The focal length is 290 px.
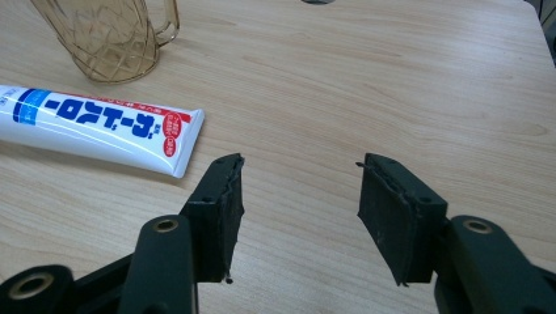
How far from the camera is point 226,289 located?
0.486ft

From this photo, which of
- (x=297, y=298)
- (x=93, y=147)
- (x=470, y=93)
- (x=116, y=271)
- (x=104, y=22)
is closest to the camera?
(x=116, y=271)

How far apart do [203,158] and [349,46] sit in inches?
7.44

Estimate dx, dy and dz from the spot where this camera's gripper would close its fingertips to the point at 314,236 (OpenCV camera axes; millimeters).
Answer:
(13, 40, 54)

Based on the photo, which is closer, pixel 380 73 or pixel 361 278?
pixel 361 278

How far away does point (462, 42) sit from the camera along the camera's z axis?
0.291 metres

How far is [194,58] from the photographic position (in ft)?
0.899

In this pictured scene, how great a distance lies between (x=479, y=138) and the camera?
8.35 inches

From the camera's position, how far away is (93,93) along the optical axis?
0.796 feet

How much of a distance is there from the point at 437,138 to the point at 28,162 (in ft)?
0.967

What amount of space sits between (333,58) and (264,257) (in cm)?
20.0

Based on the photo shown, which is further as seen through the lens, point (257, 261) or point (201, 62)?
point (201, 62)

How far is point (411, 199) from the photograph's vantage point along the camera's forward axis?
0.073 metres

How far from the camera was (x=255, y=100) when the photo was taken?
237 millimetres

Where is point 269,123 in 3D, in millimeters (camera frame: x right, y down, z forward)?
(-6, -26, 221)

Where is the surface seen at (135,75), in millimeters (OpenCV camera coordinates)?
(-125, -72, 251)

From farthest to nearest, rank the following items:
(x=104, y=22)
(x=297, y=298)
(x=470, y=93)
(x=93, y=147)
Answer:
(x=470, y=93) → (x=104, y=22) → (x=93, y=147) → (x=297, y=298)

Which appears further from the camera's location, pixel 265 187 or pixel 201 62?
pixel 201 62

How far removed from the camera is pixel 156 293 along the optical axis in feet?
0.161

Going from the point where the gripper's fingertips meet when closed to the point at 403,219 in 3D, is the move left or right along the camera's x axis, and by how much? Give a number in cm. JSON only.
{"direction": "right", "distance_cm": 2.4}

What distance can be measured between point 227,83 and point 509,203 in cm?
22.5

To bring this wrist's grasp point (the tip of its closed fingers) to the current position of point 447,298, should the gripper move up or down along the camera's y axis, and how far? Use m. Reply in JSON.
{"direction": "down", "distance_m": 0.026}

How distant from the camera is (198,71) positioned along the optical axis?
0.262 m

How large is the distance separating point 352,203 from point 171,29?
0.240 m

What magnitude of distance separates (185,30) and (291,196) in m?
0.230

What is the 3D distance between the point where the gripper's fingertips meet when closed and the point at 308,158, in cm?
8.9

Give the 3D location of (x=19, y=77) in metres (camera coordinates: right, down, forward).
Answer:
(-0.234, -0.072, 0.256)
